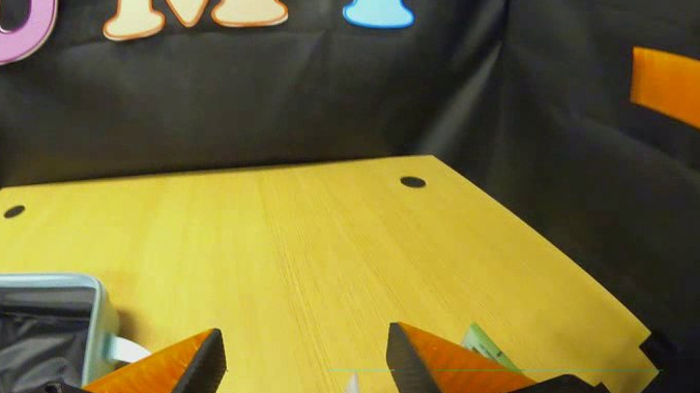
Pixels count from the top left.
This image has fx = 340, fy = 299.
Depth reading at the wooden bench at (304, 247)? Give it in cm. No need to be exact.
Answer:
Approx. 45 centimetres
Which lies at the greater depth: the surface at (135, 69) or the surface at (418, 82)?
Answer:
The surface at (418, 82)
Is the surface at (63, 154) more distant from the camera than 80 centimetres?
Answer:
No
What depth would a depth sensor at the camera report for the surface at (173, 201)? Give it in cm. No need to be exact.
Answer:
Approx. 52 centimetres
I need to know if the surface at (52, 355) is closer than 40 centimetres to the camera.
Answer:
Yes
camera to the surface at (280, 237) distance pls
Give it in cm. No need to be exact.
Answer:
Approx. 47 centimetres
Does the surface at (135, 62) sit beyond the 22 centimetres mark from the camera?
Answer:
Yes
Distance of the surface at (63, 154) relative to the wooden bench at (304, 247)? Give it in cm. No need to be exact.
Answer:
Approx. 55 centimetres
